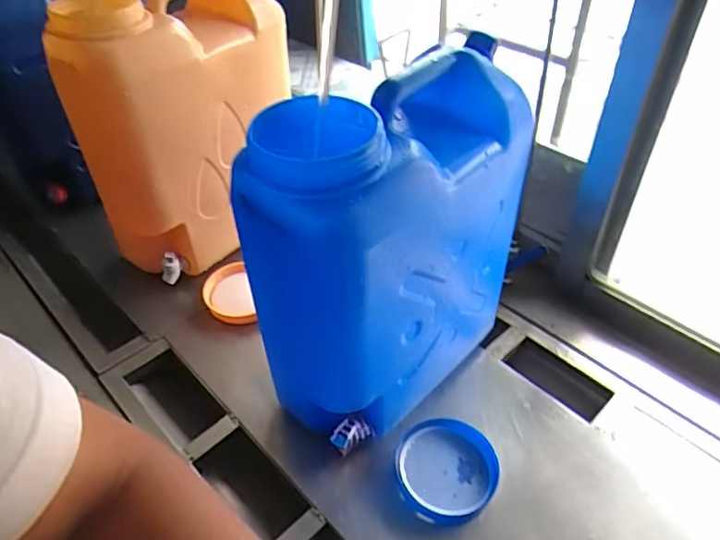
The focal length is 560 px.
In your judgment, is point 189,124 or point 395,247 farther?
point 189,124

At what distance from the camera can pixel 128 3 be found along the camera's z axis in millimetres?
722

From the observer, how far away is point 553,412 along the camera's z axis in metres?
0.744

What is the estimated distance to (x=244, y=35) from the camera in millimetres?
800

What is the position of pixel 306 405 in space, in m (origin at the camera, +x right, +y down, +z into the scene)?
(-0.063, 0.160, 0.660)

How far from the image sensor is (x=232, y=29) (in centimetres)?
80.6

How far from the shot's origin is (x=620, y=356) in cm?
81.7

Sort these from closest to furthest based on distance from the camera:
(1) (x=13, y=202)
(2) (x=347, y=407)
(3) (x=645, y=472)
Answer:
1. (2) (x=347, y=407)
2. (3) (x=645, y=472)
3. (1) (x=13, y=202)

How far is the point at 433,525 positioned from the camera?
2.103ft

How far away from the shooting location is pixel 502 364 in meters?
0.803

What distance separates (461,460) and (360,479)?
12.4 centimetres

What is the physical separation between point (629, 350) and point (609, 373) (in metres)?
0.075

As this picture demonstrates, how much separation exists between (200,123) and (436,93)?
0.369 m

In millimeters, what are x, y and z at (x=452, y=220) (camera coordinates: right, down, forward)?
(90, -48, 543)

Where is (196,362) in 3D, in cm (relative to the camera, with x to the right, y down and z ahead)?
(-24.1, 13.6, 82.5)

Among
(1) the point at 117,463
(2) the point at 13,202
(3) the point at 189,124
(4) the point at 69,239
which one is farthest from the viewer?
(2) the point at 13,202

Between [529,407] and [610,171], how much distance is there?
33.0cm

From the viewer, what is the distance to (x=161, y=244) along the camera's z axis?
870 mm

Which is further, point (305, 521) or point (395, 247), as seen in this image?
point (305, 521)

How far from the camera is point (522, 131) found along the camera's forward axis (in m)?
0.577

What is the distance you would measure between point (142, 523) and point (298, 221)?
10.04 inches

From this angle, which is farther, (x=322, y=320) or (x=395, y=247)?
(x=322, y=320)

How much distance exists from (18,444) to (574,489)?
2.037 ft
